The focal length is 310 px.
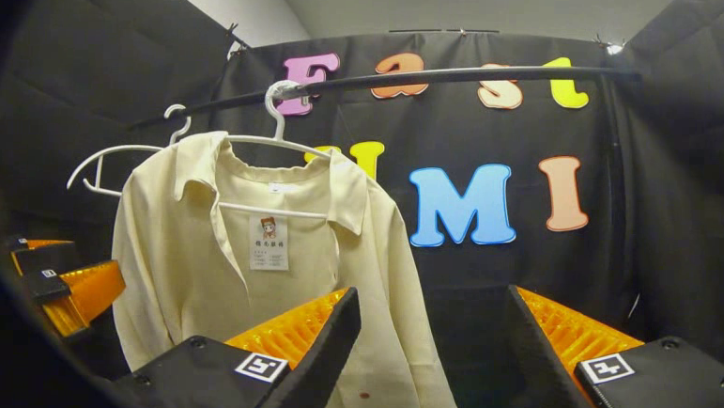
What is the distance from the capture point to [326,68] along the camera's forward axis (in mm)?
1114

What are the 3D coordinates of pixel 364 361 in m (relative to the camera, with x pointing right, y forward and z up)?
(-0.011, 0.393, -0.264)

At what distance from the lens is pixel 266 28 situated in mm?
2094

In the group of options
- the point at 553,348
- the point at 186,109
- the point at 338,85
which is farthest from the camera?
the point at 186,109

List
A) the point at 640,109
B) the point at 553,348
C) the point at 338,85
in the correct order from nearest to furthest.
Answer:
the point at 553,348, the point at 338,85, the point at 640,109

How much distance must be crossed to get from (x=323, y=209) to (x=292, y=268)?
0.326ft

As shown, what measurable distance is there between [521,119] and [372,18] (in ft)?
6.881

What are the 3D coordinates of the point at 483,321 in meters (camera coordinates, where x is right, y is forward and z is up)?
(0.354, 0.837, -0.435)

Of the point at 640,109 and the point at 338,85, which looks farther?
the point at 640,109

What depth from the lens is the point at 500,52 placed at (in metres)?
0.971

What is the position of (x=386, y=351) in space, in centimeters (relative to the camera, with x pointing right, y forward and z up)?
(2.1, 39.3, -24.4)

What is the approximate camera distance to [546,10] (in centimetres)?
174.3

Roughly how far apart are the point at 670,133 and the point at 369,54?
3.894ft

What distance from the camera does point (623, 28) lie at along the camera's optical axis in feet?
5.234

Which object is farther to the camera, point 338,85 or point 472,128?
point 472,128

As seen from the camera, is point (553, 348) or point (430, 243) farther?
point (430, 243)

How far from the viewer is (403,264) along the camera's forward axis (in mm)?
438

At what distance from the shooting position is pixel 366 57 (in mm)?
1093

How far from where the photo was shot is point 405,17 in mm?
2174

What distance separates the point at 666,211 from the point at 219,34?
6.563ft

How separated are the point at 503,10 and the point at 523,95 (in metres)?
1.841

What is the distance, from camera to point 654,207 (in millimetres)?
624

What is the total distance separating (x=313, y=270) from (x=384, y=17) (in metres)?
2.675
